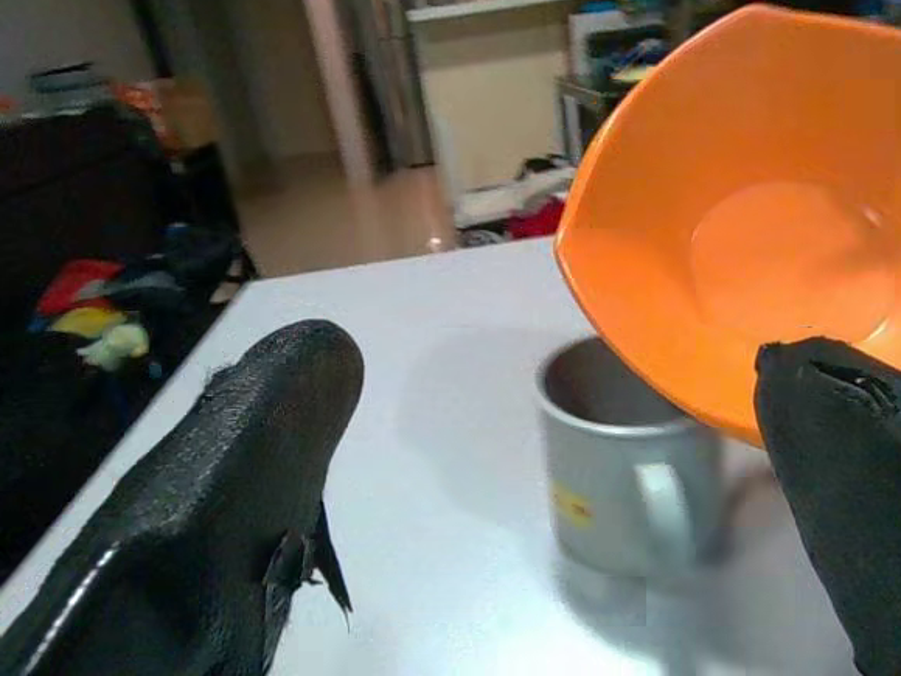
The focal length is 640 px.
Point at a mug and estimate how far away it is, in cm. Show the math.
Location: (625, 460)
Edge pixels: (547, 467), (726, 447)
Size in the image = √((726 − 547)² + (467 − 447)²) = 180 px
Physical size ≈ 7.6 cm
Distance = focal length × physical size ÷ size in the image = 640 × 7.6 ÷ 180 = 27.0 cm
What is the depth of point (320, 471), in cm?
8.4
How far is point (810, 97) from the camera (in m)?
0.265
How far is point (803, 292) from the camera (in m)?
0.262
